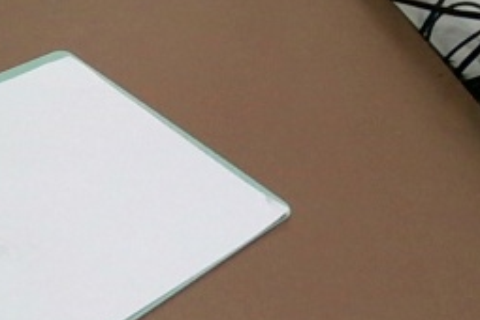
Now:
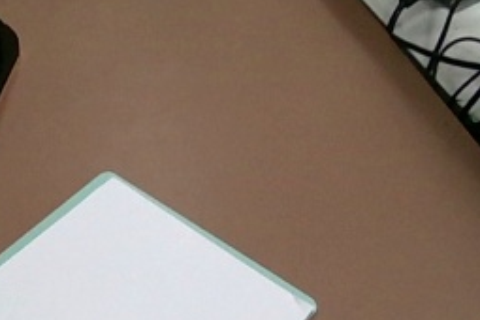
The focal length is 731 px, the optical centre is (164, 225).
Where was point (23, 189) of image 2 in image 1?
out of view
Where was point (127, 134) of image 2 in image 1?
[91, 23]
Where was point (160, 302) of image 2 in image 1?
[106, 179]
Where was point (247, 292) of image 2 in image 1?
[210, 185]
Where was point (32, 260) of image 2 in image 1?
out of view
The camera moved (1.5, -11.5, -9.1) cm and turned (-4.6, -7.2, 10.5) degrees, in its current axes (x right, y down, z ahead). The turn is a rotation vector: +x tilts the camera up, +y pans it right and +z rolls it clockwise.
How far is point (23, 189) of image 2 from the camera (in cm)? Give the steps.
In image 1: out of view, so can't triangulate
Depth by eye ≈ 62.2 cm
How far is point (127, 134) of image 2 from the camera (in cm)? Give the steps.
In image 1: (91, 23)
Lens distortion: small
Corrected for the turn = (91, 23) rotated by (4.6, 7.2, -10.5) degrees = (140, -31)
Disparity in y = -31 − 134 = -165 px
Pixels from centre = -31 − 225 = -256 px
Depth = (focal length × move down − pixels from centre × move ahead) / disparity = (731 × (-11.5) − (-256) × (-9.1)) / (-165) = (-8406.5 − 2329.6) / (-165) = -10736.1 / (-165) = 65.1 cm
